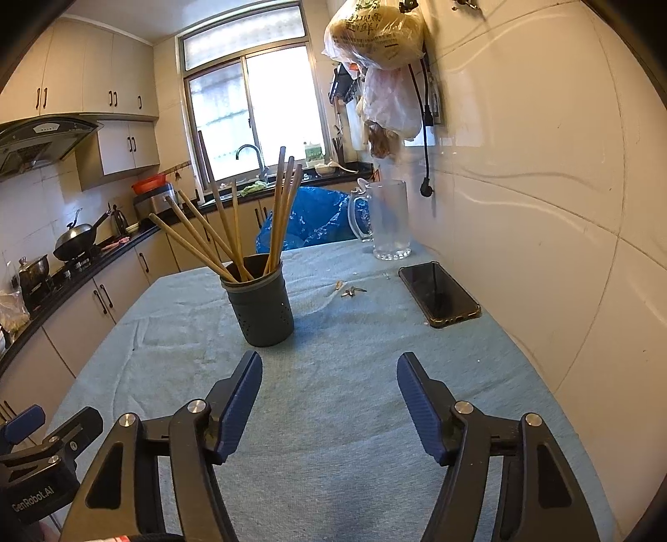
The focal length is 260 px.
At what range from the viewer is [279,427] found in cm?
21.2

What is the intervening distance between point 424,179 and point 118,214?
1.963 meters

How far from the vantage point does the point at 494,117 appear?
0.294 m

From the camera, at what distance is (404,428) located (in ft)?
0.630

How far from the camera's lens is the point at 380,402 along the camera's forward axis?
222 mm

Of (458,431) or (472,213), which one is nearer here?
(458,431)

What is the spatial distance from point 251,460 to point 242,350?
159 millimetres

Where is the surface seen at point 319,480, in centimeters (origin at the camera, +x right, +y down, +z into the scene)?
(-0.8, 15.3, 16.1)

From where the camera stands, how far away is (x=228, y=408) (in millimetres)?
74

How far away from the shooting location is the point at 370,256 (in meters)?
0.517

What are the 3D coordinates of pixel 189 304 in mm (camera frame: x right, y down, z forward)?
(-272, 33, 448)

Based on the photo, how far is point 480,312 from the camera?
0.981 ft

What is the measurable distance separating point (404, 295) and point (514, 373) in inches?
7.91

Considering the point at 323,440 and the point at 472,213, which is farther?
the point at 472,213

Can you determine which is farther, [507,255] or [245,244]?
[245,244]

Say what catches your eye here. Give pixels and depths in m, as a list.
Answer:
- table (334, 417): 0.216 m
- dark grey holder (261, 307): 0.291 m

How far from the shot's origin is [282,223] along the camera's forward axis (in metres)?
0.289

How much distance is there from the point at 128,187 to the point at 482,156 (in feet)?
7.558
